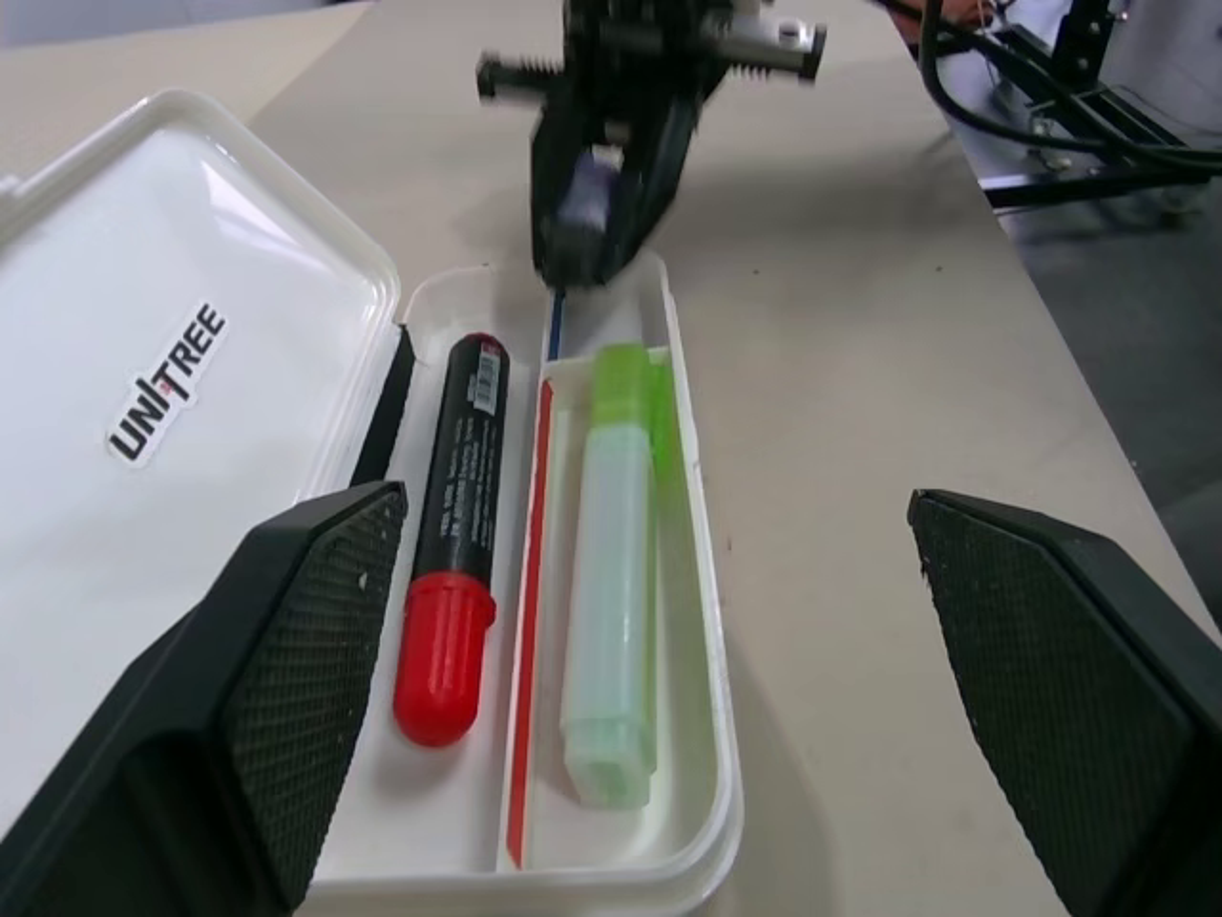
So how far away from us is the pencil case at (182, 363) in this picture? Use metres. 0.19
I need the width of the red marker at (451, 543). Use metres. 0.02
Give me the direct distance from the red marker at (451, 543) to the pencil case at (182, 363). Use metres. 0.08
